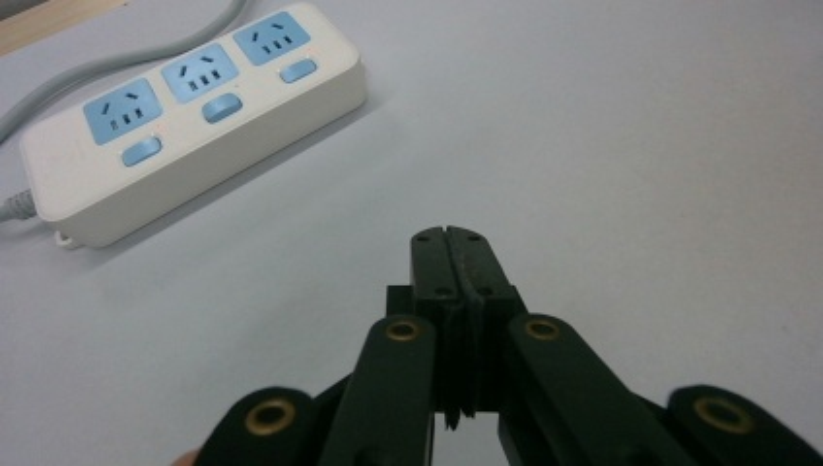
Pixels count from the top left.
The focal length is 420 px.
The white power strip is how far from the camera? (in centimeters) Reply in plain English.
Approximately 19.5 centimetres.
